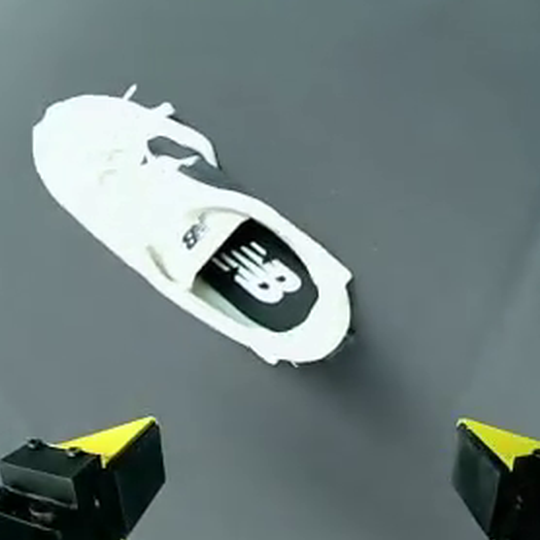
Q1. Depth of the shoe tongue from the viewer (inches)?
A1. 8.8

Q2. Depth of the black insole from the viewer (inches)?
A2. 10.9

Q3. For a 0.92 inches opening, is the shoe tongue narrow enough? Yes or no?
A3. No

